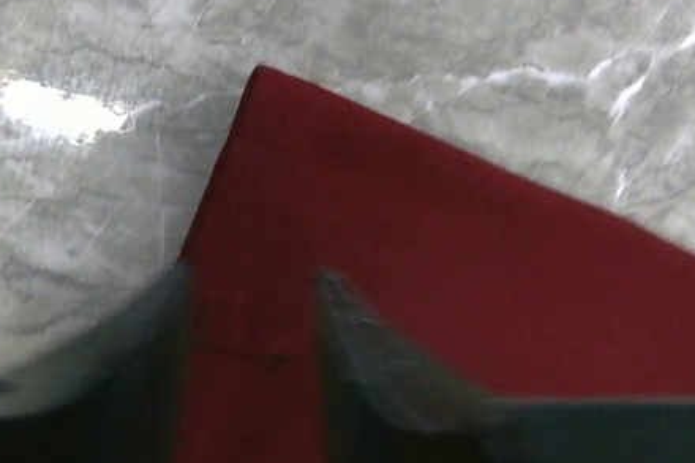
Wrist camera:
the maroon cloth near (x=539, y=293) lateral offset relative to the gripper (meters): 0.10 right
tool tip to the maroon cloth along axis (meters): 0.04
